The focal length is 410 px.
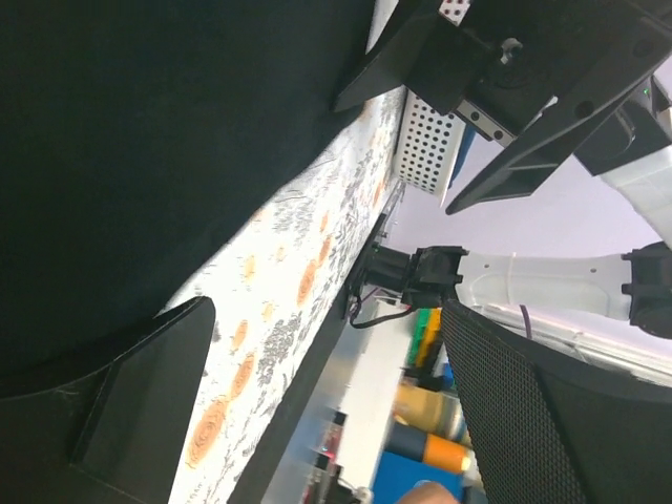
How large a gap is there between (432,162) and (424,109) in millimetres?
72

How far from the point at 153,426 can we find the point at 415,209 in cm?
82.8

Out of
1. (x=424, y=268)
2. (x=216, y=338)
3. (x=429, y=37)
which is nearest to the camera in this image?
(x=216, y=338)

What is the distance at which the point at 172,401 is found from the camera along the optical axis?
0.113 metres

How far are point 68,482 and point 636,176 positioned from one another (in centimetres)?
40.6

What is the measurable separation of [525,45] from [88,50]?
23.7cm

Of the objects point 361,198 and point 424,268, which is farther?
point 424,268

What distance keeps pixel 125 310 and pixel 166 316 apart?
0.020m

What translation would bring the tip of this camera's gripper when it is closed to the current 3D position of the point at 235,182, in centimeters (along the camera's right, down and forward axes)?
(-3.7, -4.9, 2.2)

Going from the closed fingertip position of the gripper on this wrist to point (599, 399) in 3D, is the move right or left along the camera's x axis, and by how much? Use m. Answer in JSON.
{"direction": "right", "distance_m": 0.043}

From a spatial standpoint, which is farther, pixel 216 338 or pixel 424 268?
pixel 424 268

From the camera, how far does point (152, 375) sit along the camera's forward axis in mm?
100

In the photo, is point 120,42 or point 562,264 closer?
point 120,42

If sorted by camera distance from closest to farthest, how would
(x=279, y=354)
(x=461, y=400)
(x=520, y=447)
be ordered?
(x=520, y=447), (x=461, y=400), (x=279, y=354)

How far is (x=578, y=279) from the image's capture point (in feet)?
1.580

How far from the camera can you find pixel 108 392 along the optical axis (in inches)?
3.16

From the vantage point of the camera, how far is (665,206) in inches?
13.61

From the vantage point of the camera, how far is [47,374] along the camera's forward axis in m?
0.078

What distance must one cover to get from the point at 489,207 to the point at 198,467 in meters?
0.744

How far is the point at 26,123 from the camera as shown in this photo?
81 mm

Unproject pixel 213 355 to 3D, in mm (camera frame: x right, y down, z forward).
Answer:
(-59, 52, 214)

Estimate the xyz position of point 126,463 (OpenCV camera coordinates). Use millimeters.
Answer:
(-43, 45, 88)

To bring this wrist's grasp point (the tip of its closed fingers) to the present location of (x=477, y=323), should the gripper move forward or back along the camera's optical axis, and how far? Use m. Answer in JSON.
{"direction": "back", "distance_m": 0.036}

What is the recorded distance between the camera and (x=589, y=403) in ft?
0.209

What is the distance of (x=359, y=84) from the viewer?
24.3 centimetres

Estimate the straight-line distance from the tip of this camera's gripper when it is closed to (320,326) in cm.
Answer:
31.7

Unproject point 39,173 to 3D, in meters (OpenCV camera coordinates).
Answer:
(-0.062, -0.018, 0.087)
